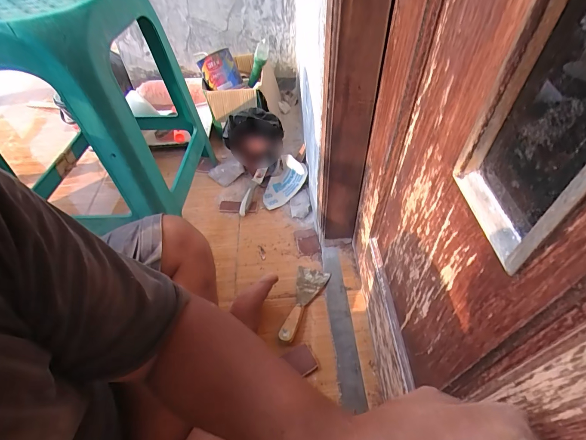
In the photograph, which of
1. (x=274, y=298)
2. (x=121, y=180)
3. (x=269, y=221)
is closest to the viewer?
(x=121, y=180)

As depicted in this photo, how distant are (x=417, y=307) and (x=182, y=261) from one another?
322 mm

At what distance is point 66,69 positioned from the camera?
430 millimetres

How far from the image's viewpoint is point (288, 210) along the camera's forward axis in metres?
0.80

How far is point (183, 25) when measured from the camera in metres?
0.98

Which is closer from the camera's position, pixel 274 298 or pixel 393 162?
pixel 393 162

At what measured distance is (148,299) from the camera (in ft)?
0.87

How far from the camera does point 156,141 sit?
93.1cm

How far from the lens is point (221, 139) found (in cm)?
96.5

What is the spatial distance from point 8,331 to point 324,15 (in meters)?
0.45

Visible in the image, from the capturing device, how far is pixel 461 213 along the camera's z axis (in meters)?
0.26

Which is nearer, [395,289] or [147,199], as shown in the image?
[395,289]

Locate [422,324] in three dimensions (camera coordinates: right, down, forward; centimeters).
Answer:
(14.4, 11.6, 35.1)

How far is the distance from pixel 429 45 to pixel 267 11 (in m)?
0.85

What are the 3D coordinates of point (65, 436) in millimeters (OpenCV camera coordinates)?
(-150, 143, 208)

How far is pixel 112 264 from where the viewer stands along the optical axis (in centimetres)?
26.0

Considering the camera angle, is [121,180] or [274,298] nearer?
[121,180]

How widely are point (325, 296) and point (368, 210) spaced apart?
19.9 cm

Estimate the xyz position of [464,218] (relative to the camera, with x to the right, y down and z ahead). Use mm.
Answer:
(141, -1, 258)

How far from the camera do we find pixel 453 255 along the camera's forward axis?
0.28 m

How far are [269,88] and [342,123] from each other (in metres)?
0.55

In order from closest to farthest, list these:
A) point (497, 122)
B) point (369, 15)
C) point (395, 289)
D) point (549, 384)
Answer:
point (549, 384)
point (497, 122)
point (369, 15)
point (395, 289)

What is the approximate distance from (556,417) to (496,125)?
0.18 metres
